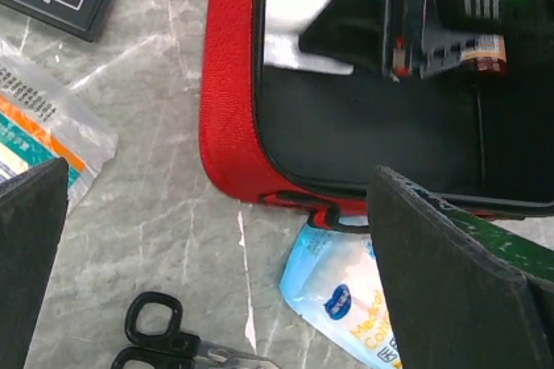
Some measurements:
lateral correction for the plastic packet located at (x=5, y=116)	0.13 m left
the scissors located at (x=176, y=353) distance from fingertips	0.20 m
the plastic packet located at (x=5, y=116) along-axis offset from fingertips	0.10 m
